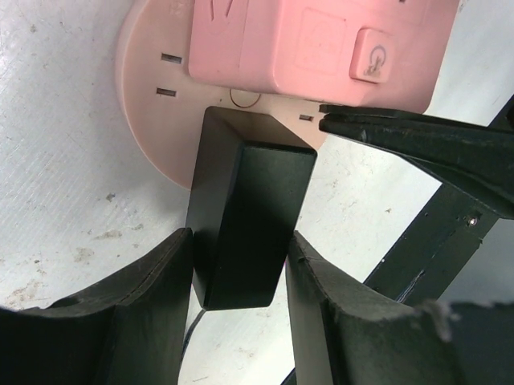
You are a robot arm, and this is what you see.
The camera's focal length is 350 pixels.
[request] A person faces the camera. To push the round pink socket at (165, 100) toward the pink cube-shaped plastic adapter at (350, 52), which way should they slide it, their left or right?
[reply] left
[request] Between the pink cube-shaped plastic adapter at (350, 52) and the round pink socket at (165, 100), which would max() with key set to pixel x return, the pink cube-shaped plastic adapter at (350, 52) or the round pink socket at (165, 100)?
[reply] the pink cube-shaped plastic adapter
[request] Suppose a radar at the camera lens pinged once. Would the echo off the round pink socket at (165, 100) arrive after the echo off the pink cube-shaped plastic adapter at (350, 52)?
[reply] yes
